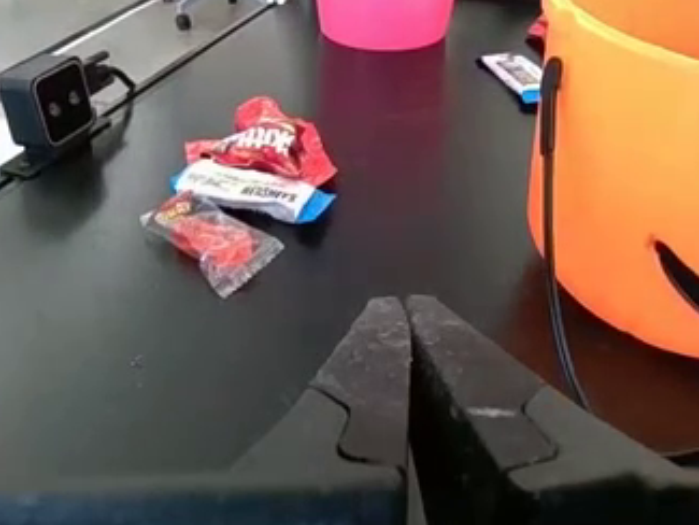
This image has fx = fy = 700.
Question: To come at the red candy packet at [274, 147] from its side facing away from the gripper, should you approach it from its right or left, in the camera's view?
Answer: Left

Question: If horizontal pixel positions are counted from the image's left edge, is the red candy packet at [274, 147]'s value larger or smaller than the gripper's?
Answer: Smaller

